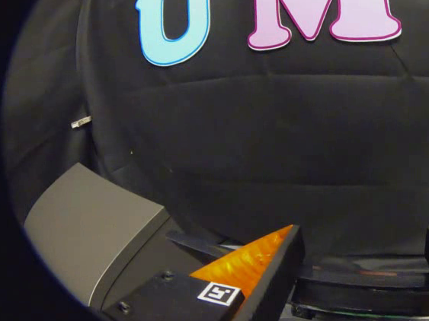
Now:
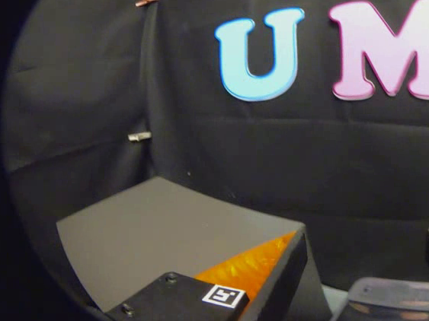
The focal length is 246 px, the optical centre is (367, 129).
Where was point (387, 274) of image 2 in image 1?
[341, 245]
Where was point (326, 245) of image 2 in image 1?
[268, 216]
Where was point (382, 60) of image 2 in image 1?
[299, 3]
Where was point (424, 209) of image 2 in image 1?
[368, 172]
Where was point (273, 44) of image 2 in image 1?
[188, 4]
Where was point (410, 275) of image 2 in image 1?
[363, 249]
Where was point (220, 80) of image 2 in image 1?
[140, 49]
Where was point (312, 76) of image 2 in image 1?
[226, 31]
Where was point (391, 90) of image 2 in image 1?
[310, 34]
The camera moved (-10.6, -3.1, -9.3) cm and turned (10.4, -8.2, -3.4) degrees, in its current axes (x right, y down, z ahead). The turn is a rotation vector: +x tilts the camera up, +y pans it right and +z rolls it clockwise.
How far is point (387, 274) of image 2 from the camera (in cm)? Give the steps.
In image 1: (341, 245)
Lens distortion: too large to triangulate
Estimated depth ≈ 86.4 cm
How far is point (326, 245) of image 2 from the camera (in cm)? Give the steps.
In image 1: (268, 216)
Lens distortion: too large to triangulate
Estimated depth ≈ 85.0 cm
